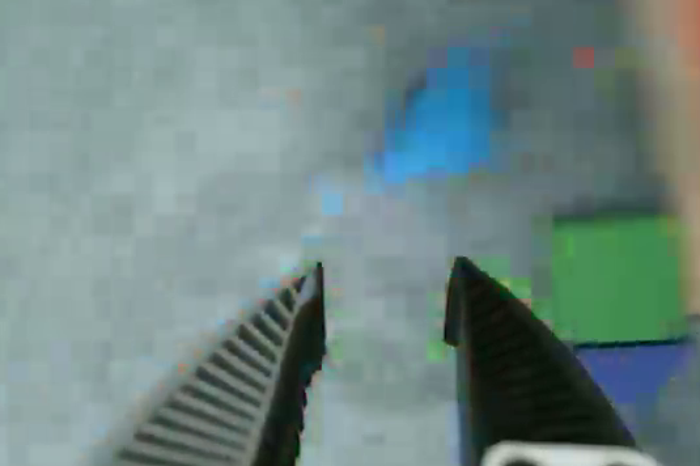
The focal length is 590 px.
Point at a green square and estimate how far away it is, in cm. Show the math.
Location: (615, 274)
Opposite edges: (551, 282), (681, 276)
Apparent size = √((681 - 551)² + (282 - 276)²) = 130 px
True size ≈ 3.6 cm
Distance from the camera = focal length × true size / apparent size = 590 × 3.6 / 130 = 16.3 cm
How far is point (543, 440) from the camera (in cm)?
8.1
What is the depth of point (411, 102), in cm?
16.3
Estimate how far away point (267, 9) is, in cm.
15.7
